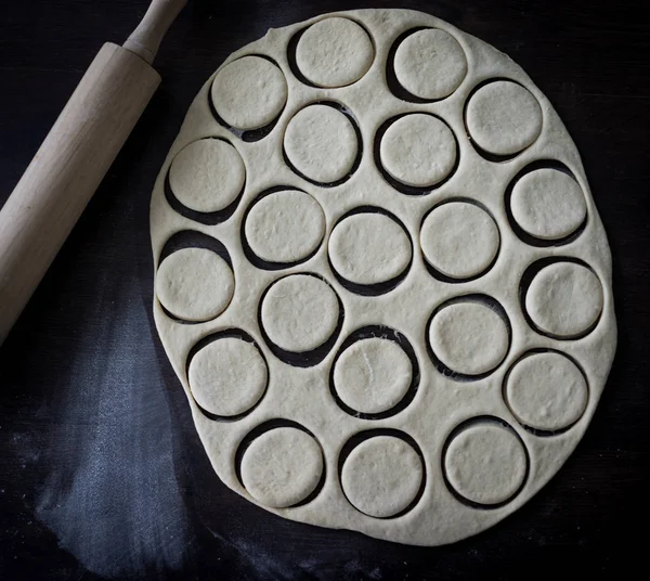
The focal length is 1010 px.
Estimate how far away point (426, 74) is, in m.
0.907
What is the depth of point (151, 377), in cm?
89.1
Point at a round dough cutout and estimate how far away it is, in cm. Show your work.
Position in the image: (282, 467)
Opposite edges: (248, 492), (315, 440)
Span in pixels = √((315 - 248)² + (492 - 440)²) = 85 px
Actual span ≈ 7.2 cm
Depth = focal length · actual span / span in pixels = 1010 · 7.2 / 85 = 85.6 cm
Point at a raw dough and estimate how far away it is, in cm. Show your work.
Position in the image: (389, 283)
Opposite edges: (350, 14), (428, 543)
Span in pixels = √((428 - 350)² + (543 - 14)²) = 535 px
Actual span ≈ 46.5 cm
Depth = focal length · actual span / span in pixels = 1010 · 46.5 / 535 = 87.8 cm
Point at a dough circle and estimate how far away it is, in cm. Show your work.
Position in the image: (546, 391)
Opposite edges: (508, 374), (584, 408)
Span in pixels = √((584 - 508)² + (408 - 374)²) = 83 px
Actual span ≈ 7.1 cm
Depth = focal length · actual span / span in pixels = 1010 · 7.1 / 83 = 86.4 cm
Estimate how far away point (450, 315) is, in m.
0.870
